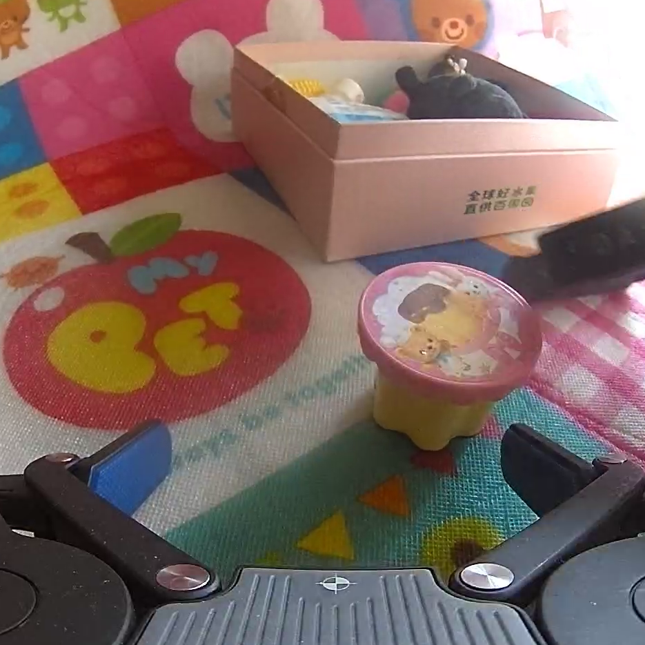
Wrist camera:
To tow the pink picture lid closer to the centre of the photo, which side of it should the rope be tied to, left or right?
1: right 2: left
2
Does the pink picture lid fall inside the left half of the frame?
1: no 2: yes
1
